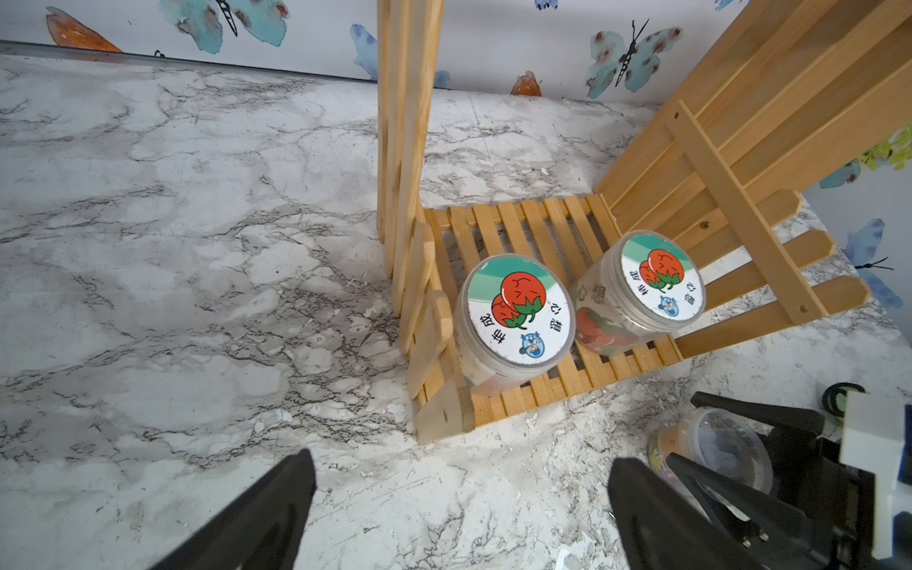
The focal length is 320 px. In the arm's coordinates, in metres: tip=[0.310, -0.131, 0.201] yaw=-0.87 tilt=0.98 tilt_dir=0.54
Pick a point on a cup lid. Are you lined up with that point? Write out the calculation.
Cup lid: pixel (517, 303)
Going straight down, the gripper lands at: (405, 472)
Gap right in the picture ≈ 0.059 m
Gap up in the picture ≈ 0.096 m
Picture right, in the arm's axes = (cos(yaw), sin(yaw)) = (cos(-0.87), sin(-0.87)) = (0.645, -0.764)
Picture up, in the arm's axes = (-sin(yaw), cos(yaw)) = (0.764, 0.645)
Move = gap right × picture right + gap up × picture up = 0.059 × (0.645, -0.764) + 0.096 × (0.764, 0.645) = (0.111, 0.017) m
Target = tip + move = (0.310, -0.131) + (0.111, 0.017) = (0.421, -0.114) m
Distance to move = √(0.111² + 0.017²) = 0.112 m
Lined up (within 0.02 m)? 0.112 ≥ 0.02, so no
